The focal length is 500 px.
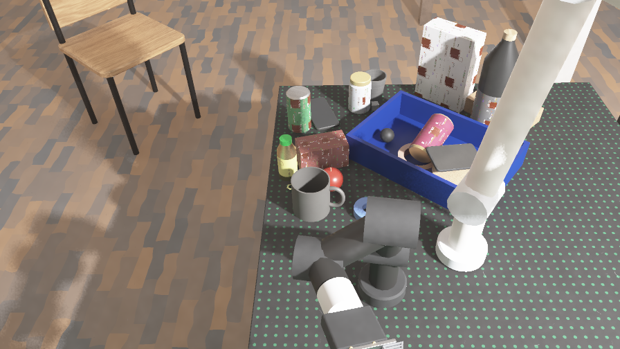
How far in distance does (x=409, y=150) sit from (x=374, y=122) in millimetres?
142

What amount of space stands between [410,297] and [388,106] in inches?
22.65

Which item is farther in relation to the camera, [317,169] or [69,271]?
[69,271]

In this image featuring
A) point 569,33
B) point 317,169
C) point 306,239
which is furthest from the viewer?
point 317,169

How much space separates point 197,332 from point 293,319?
2.745ft

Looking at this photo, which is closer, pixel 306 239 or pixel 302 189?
pixel 306 239

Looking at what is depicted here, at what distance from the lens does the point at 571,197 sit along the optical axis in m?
1.20

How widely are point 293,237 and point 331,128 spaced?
413mm

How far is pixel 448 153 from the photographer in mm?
1236

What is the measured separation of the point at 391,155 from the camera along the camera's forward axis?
4.002ft

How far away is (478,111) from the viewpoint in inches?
51.25

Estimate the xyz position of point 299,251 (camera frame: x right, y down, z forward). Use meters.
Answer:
(-0.017, 0.125, 0.803)

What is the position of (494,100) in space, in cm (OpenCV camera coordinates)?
(46.6, -18.8, 125.4)

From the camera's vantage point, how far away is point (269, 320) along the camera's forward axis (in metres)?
0.98

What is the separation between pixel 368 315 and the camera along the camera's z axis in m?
0.72

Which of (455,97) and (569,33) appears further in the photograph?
(455,97)

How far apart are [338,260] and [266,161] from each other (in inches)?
61.96

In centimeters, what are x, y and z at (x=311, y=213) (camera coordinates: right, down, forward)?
(0.2, 9.0, 114.9)

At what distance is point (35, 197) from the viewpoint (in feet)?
7.21

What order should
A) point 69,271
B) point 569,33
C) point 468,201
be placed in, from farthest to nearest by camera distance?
point 69,271
point 468,201
point 569,33

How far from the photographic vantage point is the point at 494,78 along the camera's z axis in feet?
4.00

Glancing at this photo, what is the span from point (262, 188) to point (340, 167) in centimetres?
94.8

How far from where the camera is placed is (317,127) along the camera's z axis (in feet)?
4.65
